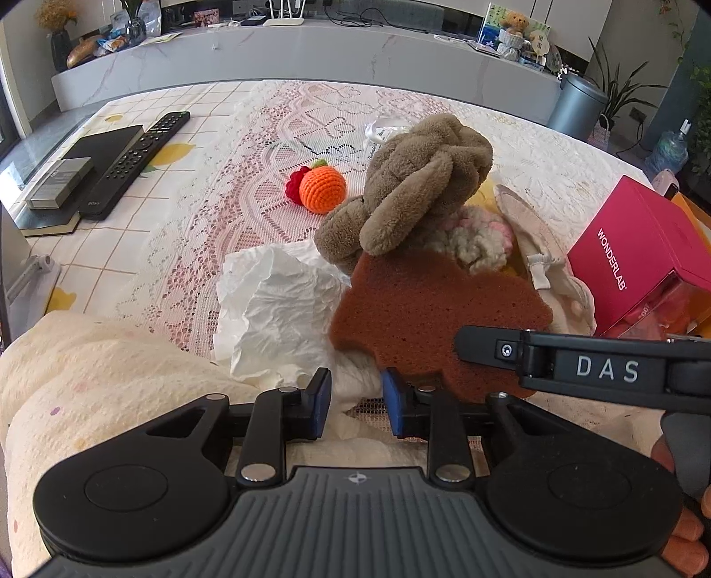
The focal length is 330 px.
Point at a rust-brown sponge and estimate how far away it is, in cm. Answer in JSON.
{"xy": [403, 307], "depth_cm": 17.5}
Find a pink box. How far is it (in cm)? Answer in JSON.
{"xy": [625, 237], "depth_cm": 20.5}
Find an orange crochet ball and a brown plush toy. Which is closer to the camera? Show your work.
Orange crochet ball: pixel (322, 189), depth ~ 26.5 cm
Brown plush toy: pixel (401, 209), depth ~ 16.5 cm
Depths: 16.5 < 26.5
Closer to the camera: brown plush toy
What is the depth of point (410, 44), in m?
1.206
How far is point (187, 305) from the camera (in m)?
0.222
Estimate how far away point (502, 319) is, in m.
0.169
